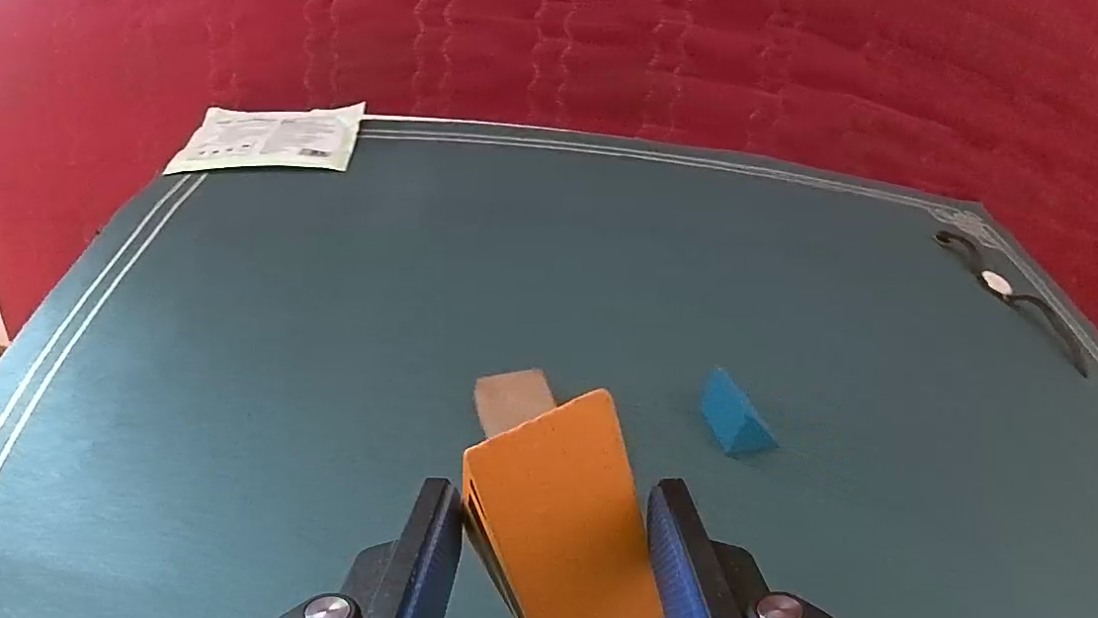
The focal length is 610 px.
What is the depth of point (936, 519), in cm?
22.5
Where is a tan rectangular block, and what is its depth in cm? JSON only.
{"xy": [513, 397], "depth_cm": 23.5}
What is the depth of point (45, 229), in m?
0.52
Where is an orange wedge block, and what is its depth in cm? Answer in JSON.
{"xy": [556, 531], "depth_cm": 10.9}
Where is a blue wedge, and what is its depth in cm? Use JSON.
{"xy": [735, 413], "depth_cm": 23.5}
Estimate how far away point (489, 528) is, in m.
0.10
